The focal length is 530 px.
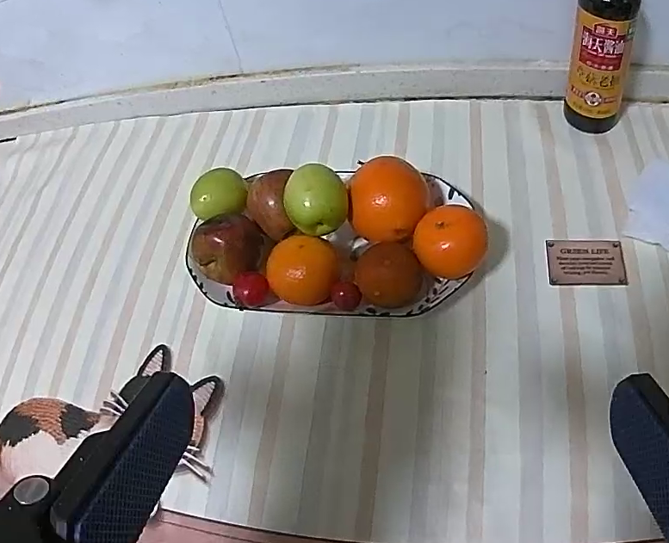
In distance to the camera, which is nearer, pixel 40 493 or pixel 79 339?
pixel 40 493

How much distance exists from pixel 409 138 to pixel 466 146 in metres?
0.064

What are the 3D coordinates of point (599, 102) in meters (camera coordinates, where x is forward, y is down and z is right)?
(0.488, -0.175, 0.275)

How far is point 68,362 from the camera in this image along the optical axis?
0.501 meters

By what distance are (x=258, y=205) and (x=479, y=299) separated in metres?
0.213

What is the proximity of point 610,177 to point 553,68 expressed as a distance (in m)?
0.147

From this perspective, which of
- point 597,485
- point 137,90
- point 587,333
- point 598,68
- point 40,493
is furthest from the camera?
point 137,90

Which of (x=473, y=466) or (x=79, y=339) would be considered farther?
(x=79, y=339)

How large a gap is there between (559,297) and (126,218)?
18.65 inches

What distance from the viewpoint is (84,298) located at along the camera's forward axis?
541 mm

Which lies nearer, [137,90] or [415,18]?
[415,18]

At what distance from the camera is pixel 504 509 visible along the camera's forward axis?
13.98 inches

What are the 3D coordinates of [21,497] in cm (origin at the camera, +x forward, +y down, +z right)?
(7.5, 3.9, -5.5)

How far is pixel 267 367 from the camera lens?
1.506 feet

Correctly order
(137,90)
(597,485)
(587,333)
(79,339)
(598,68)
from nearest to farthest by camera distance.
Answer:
1. (597,485)
2. (587,333)
3. (598,68)
4. (79,339)
5. (137,90)

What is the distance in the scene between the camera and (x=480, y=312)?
44.5 cm

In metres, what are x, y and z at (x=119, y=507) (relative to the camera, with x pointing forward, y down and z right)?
(0.085, 0.043, -0.040)

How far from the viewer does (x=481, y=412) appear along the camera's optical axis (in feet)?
1.311

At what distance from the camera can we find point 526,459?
37.1 cm

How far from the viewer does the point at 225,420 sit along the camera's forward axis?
0.439 metres

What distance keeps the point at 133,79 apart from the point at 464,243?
0.502 m

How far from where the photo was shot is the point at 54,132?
0.722 meters

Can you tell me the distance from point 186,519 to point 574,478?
30.9cm
